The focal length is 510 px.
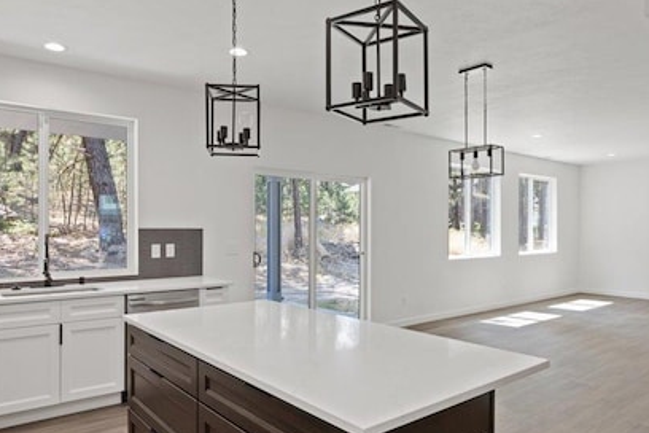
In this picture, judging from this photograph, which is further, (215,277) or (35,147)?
(215,277)

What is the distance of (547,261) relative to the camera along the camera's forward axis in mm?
9528

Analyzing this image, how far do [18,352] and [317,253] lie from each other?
3.28m

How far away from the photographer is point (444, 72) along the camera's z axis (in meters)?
4.28

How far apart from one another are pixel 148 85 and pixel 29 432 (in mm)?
2922

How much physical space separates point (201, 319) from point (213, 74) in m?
2.45

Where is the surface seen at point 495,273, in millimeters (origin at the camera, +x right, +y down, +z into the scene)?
(2799, 928, 8355)

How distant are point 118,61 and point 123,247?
1600mm

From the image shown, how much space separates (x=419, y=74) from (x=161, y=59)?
82.4 inches

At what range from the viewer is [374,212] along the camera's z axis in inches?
257

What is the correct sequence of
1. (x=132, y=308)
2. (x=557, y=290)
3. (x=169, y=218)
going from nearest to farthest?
(x=132, y=308) → (x=169, y=218) → (x=557, y=290)

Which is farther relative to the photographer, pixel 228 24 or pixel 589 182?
pixel 589 182

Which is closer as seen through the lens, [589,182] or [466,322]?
[466,322]

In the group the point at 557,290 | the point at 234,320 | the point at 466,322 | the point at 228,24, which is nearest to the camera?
the point at 234,320

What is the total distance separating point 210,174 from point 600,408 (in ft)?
12.7

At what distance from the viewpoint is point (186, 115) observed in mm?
4804

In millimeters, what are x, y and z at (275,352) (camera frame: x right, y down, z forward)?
(-189, 530, 1978)

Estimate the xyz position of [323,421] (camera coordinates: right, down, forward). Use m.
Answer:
(0.00, 0.58, 1.44)

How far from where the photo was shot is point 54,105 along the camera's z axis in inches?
163

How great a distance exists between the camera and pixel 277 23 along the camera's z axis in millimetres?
3274

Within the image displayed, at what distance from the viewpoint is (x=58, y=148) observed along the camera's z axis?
4.28 metres

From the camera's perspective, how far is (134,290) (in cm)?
392

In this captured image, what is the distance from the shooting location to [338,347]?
2.07 meters
